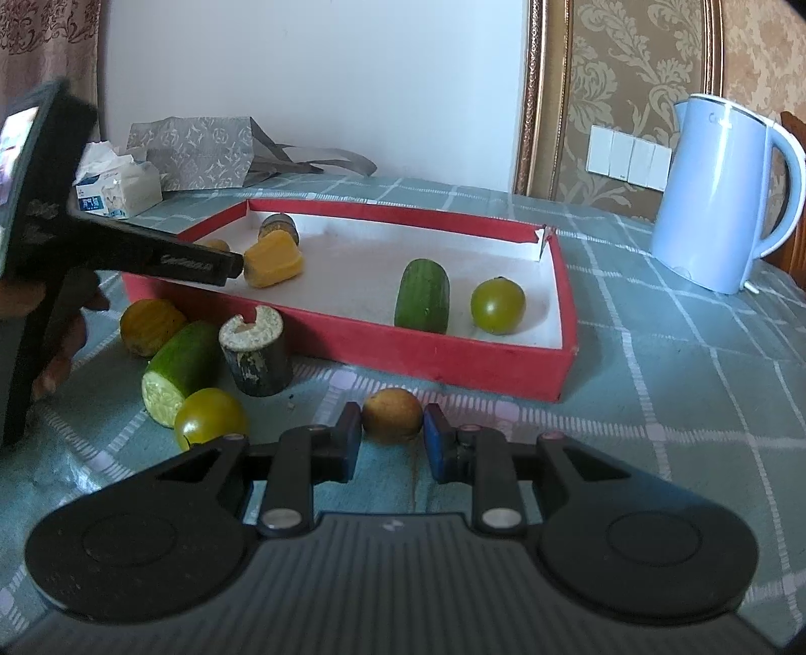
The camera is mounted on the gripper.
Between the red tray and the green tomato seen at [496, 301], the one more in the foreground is the red tray.
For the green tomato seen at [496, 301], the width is 3.4 centimetres.
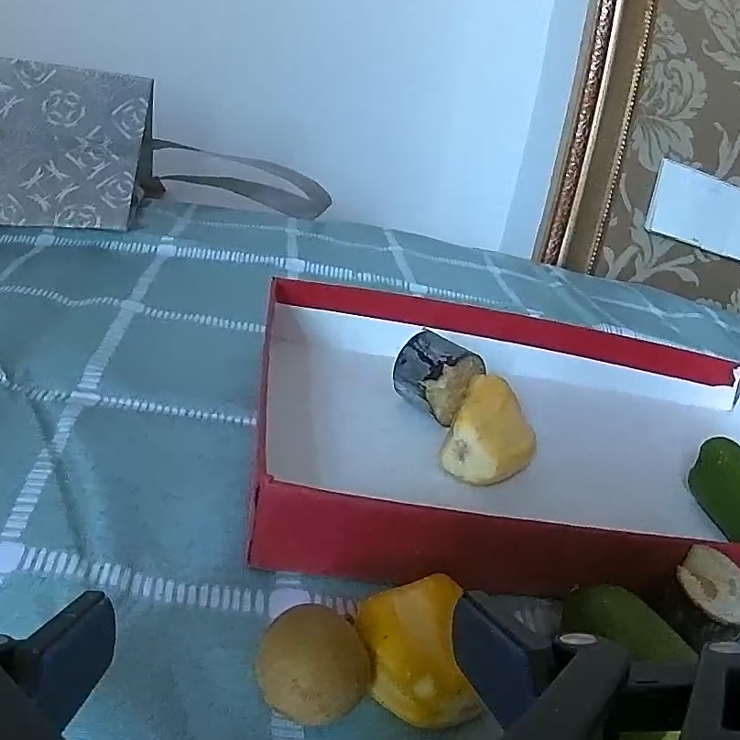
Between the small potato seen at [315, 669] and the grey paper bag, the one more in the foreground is the small potato.
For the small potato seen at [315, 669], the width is 2.8 centimetres.
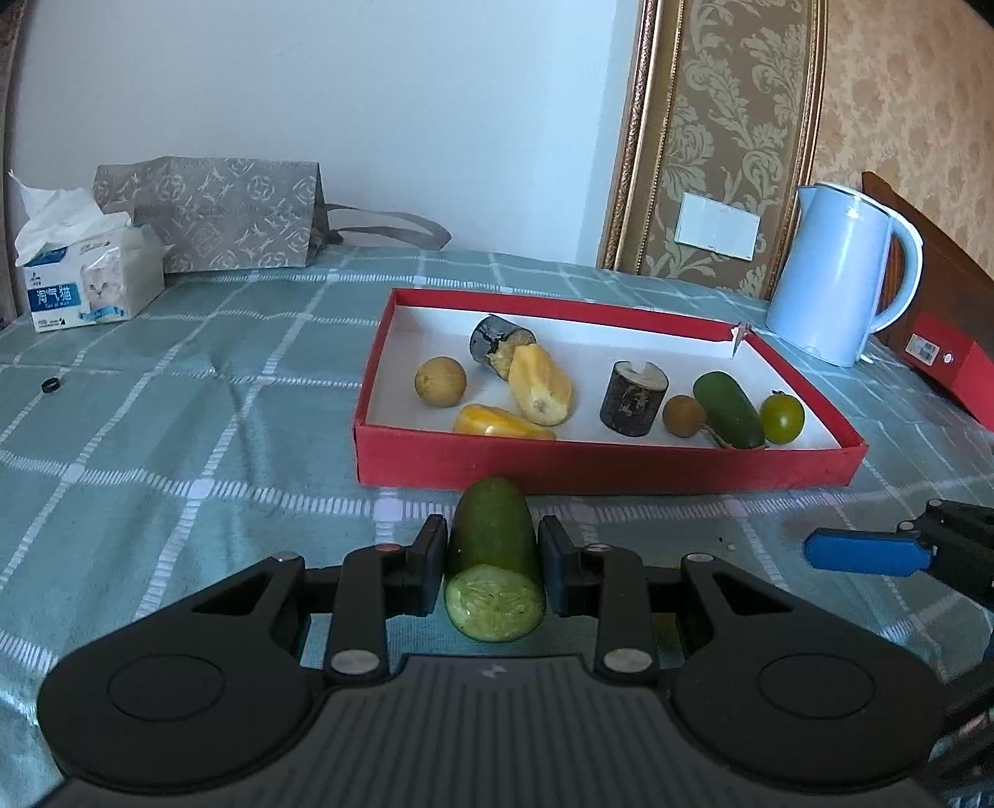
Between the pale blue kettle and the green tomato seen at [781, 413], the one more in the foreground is the green tomato.
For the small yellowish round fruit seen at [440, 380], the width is 3.0 centimetres.
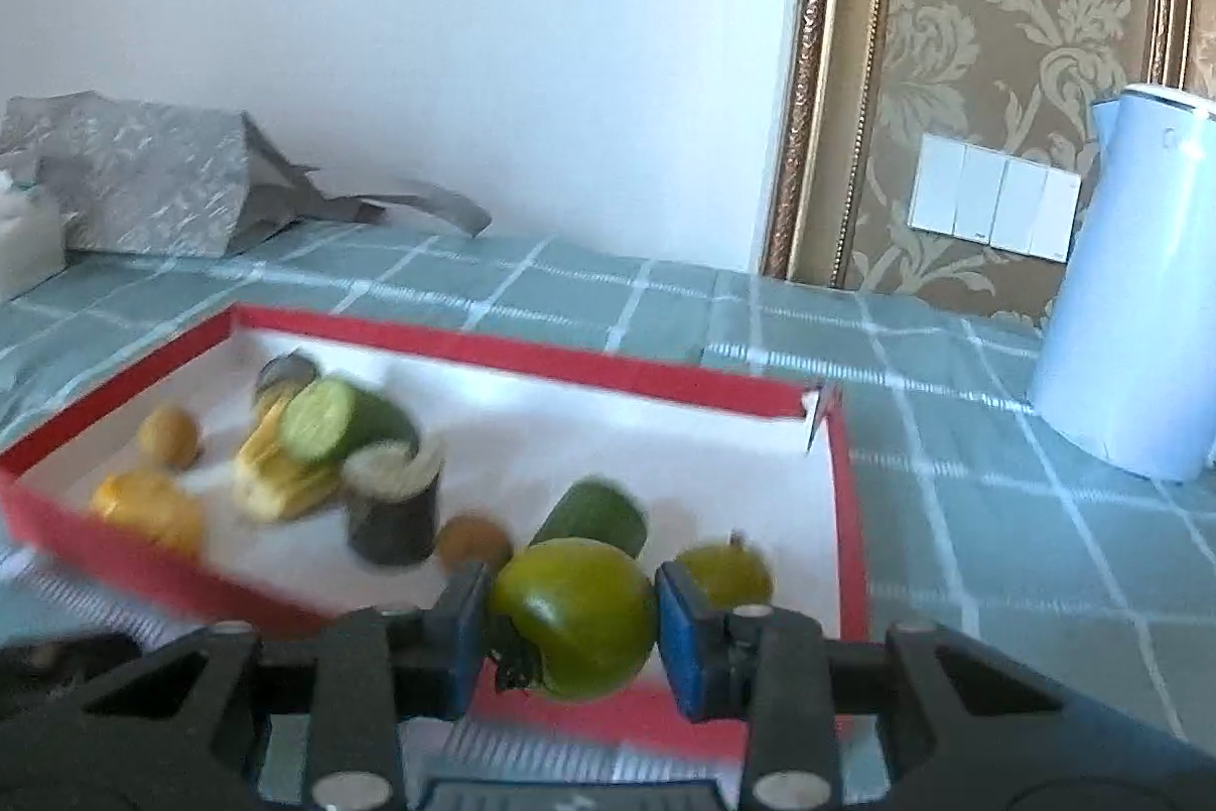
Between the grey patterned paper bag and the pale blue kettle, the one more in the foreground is the pale blue kettle.
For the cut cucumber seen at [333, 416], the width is 2.7 centimetres.
